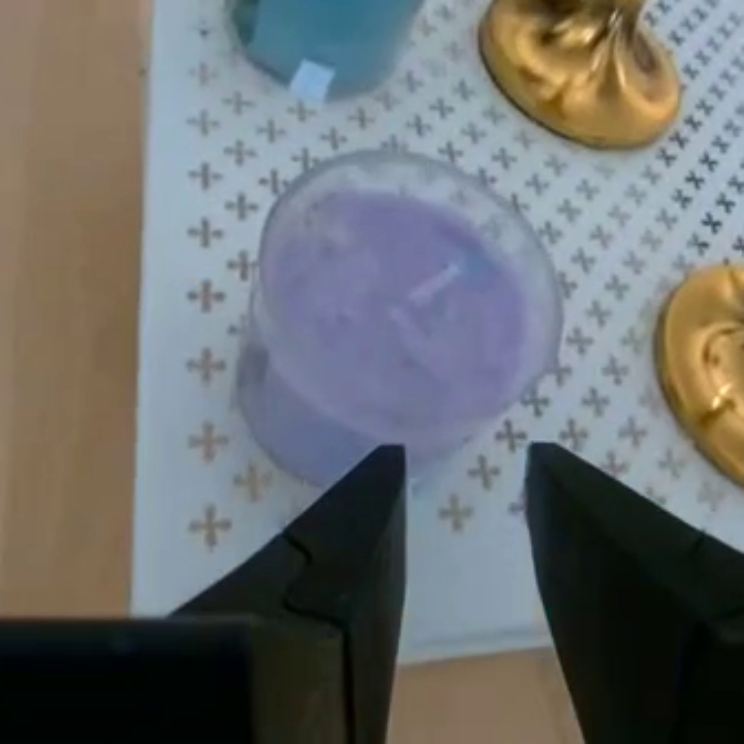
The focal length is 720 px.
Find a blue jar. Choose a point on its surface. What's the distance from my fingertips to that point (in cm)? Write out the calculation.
Where the fingertips would meet: pixel (463, 472), depth ≈ 10.9 cm
Blue jar: pixel (319, 1), depth ≈ 16.0 cm
Ahead = object depth - fingertip depth = 16.0 - 10.9 = 5.1 cm
Right of the fingertips ≈ -2.7 cm
Down from the fingertips ≈ -9.7 cm
Straight-line distance = √(ahead² + right² + down²) = √(5.1² + (-2.7)² + (-9.7)²) = 11.3 cm
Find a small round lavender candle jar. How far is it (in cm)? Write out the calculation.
Pixel: (404, 326)
Edges: (250, 299), (557, 354)
Span in pixels = √((557 - 250)² + (354 - 299)²) = 312 px
Actual span ≈ 5.2 cm
Depth = focal length × actual span / span in pixels = 720 × 5.2 / 312 = 12.0 cm
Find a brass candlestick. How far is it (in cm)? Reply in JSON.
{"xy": [581, 67], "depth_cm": 20.6}
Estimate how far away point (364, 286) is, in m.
0.11
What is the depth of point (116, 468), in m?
0.26
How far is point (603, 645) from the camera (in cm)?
7.6
